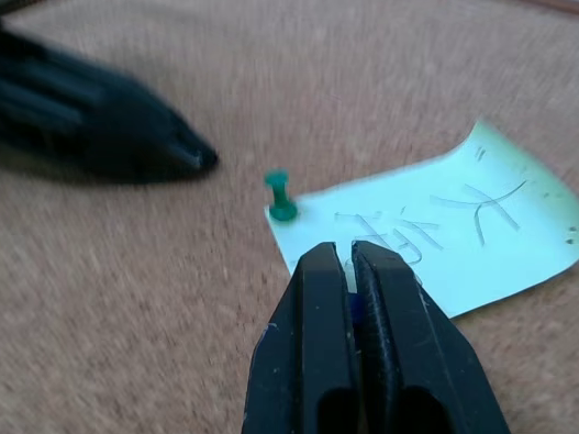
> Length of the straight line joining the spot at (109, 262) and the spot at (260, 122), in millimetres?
68mm
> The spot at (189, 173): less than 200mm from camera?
Yes
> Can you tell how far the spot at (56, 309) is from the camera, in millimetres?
106mm
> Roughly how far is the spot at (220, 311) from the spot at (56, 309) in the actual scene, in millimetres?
41mm
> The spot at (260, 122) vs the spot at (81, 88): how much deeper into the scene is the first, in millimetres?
29mm
